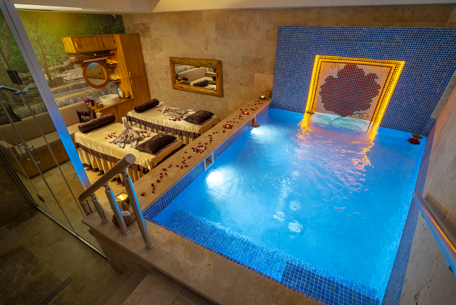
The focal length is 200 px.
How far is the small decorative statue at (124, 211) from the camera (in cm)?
164.8
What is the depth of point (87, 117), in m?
4.701
